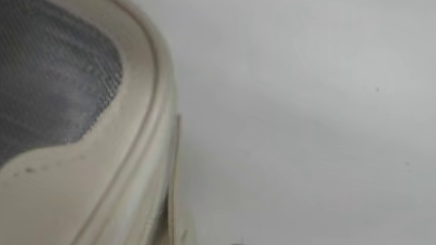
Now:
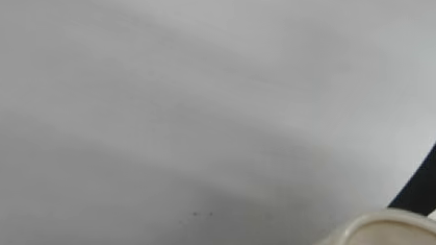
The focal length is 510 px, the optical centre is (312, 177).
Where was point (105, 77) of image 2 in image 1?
out of view
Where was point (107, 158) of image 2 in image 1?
out of view
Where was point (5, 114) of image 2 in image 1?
out of view
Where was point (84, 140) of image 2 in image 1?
out of view
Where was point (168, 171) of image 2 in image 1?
out of view
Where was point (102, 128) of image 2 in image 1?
out of view
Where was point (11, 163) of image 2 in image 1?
out of view
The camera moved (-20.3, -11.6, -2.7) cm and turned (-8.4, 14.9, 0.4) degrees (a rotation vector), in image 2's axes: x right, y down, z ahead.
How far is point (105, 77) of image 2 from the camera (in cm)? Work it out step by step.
In image 1: out of view, so can't triangulate
Estimated depth ≈ 25.9 cm
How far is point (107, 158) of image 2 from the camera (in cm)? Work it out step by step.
In image 1: out of view, so can't triangulate
Estimated depth ≈ 24.5 cm
